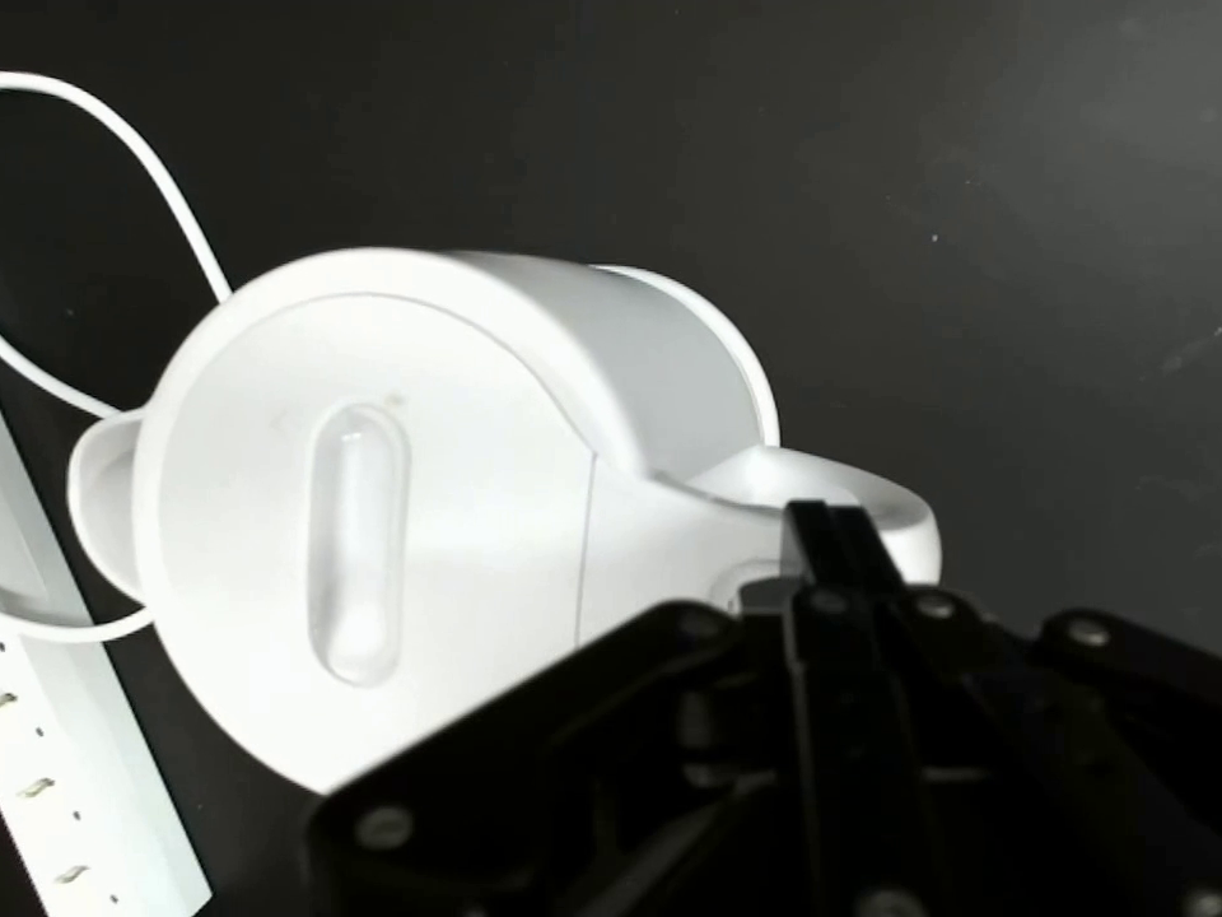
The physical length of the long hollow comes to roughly 6 centimeters.
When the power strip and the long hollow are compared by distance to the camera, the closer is the long hollow.
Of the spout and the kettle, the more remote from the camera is the spout.
